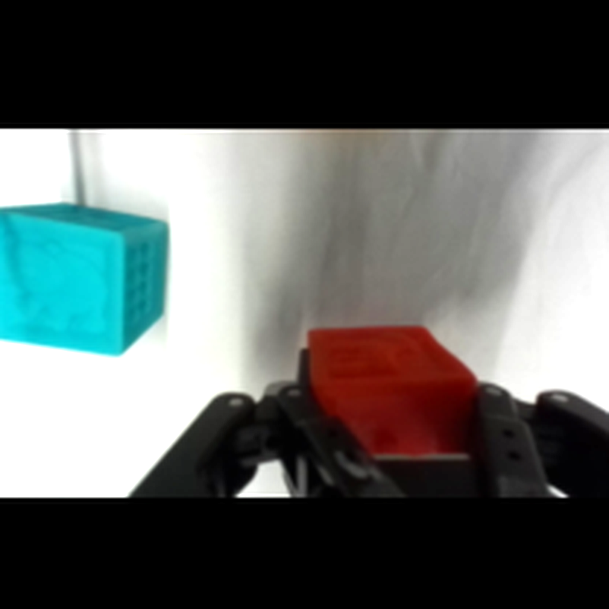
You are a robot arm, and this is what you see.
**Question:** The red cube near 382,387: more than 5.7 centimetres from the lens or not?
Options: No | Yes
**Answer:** Yes

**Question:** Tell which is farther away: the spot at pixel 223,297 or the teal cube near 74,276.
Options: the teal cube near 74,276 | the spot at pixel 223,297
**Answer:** the spot at pixel 223,297

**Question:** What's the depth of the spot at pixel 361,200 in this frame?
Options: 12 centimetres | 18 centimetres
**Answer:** 18 centimetres

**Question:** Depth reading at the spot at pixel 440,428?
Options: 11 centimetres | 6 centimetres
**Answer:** 11 centimetres

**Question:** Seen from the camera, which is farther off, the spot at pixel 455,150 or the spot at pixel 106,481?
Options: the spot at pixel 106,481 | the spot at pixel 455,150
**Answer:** the spot at pixel 106,481

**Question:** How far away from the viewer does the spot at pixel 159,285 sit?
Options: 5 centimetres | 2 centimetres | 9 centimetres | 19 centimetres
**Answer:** 19 centimetres

